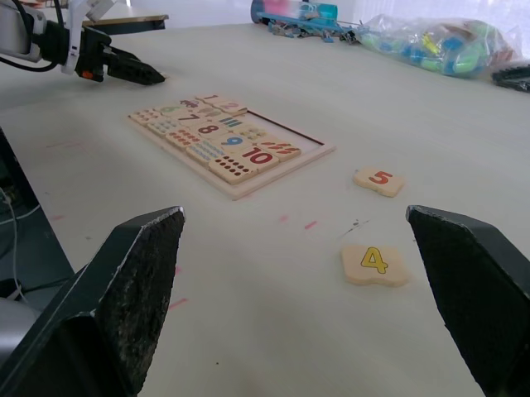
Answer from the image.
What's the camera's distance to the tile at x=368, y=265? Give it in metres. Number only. 0.19
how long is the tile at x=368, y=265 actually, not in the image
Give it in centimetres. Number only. 4
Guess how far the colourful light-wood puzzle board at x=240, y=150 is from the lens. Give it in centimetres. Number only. 29
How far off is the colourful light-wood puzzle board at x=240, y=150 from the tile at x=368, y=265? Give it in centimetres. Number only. 16
